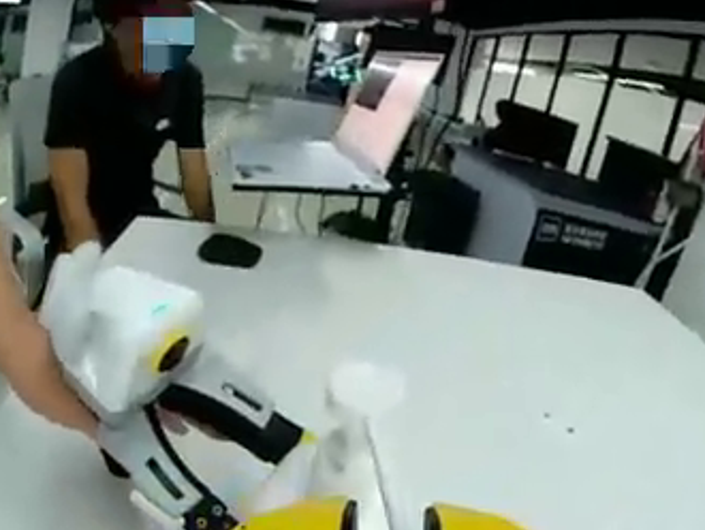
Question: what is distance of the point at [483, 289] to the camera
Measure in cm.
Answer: 79.9 cm

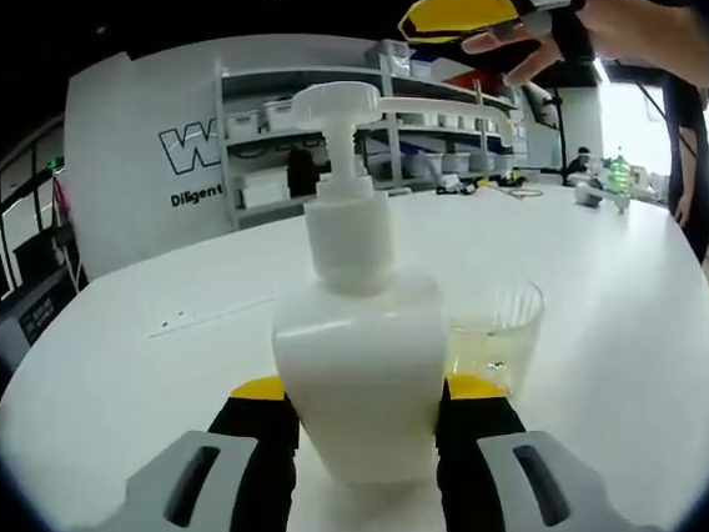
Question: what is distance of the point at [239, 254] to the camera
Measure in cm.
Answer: 61.8 cm

